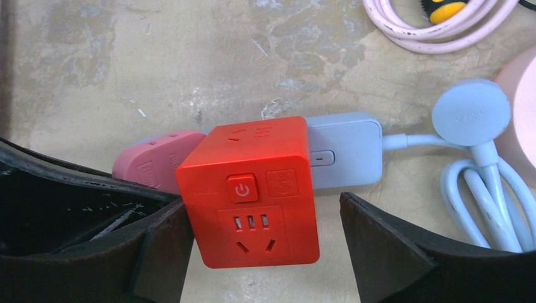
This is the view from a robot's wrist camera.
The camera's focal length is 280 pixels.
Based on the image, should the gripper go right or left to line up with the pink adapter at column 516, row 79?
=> Right
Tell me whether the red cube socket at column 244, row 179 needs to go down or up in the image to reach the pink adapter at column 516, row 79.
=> Up
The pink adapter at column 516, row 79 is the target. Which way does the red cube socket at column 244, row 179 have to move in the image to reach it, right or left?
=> Right
